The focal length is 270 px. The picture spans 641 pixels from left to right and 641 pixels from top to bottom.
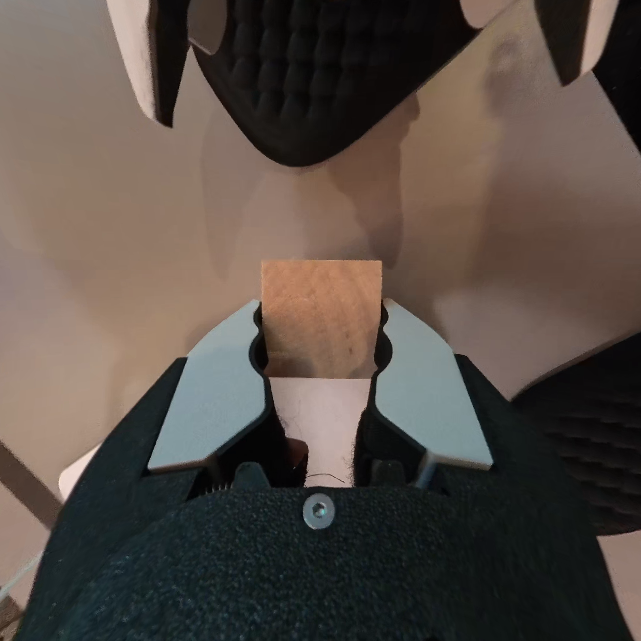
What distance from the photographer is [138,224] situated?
0.691 ft

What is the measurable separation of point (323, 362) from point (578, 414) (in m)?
0.184

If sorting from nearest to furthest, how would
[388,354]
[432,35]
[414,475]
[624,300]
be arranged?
[414,475], [388,354], [432,35], [624,300]

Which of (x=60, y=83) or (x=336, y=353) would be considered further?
(x=60, y=83)

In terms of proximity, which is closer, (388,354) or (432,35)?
(388,354)

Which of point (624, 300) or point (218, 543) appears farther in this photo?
point (624, 300)

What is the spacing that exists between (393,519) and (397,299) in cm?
16.3

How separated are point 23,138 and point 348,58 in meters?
0.246

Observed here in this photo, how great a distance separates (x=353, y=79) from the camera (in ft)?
0.502

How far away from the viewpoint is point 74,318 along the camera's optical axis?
238 millimetres

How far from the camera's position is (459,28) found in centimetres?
14.5

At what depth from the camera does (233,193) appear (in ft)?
0.642

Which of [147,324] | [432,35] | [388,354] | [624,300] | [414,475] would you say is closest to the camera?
[414,475]

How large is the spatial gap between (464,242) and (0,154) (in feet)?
1.157

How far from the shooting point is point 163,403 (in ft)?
0.249

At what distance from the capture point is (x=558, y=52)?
0.244ft

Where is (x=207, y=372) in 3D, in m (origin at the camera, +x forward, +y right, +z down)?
(0.085, -0.035, 0.016)

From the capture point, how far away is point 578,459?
0.617 feet

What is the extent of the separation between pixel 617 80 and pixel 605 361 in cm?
16.4

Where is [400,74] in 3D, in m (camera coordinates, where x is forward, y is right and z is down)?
(0.152, 0.044, -0.137)

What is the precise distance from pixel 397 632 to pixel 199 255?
0.221 meters

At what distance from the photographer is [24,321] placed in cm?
24.6

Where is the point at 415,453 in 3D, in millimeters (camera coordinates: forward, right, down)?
(64, 22, 31)
